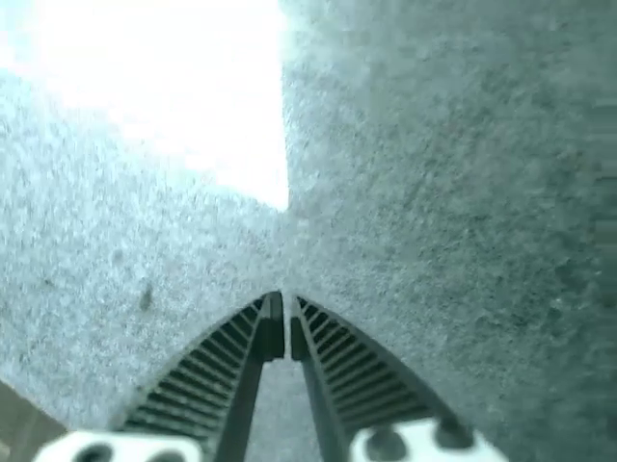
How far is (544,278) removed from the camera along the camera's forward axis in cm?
25.8

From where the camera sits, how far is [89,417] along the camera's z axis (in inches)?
11.84

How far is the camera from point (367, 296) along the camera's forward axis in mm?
276

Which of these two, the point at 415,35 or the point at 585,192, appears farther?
the point at 415,35

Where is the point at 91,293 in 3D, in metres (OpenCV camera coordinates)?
(-0.155, 0.044, 0.314)

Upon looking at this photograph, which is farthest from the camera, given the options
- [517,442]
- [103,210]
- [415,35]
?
[103,210]

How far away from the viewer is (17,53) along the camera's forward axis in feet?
1.16

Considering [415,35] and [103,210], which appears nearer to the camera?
[415,35]

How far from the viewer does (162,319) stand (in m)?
0.30

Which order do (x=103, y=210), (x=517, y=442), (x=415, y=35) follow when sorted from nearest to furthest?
(x=517, y=442) → (x=415, y=35) → (x=103, y=210)

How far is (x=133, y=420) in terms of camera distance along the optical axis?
0.265 feet

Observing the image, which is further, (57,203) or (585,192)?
(57,203)

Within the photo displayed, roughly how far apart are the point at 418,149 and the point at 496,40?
8.4cm

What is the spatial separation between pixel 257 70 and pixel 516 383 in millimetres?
262

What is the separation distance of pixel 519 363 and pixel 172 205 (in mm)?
246

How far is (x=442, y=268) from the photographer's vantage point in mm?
270

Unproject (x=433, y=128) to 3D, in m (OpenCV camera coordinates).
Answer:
(0.081, -0.066, 0.280)

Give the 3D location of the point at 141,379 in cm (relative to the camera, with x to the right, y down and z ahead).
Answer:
(-11.3, 10.1, 29.9)

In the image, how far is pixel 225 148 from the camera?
308 millimetres

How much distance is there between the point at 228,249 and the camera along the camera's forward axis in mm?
299

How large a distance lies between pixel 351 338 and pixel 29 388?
0.993 ft

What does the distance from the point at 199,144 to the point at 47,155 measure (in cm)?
12.4

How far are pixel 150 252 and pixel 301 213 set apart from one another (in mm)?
112
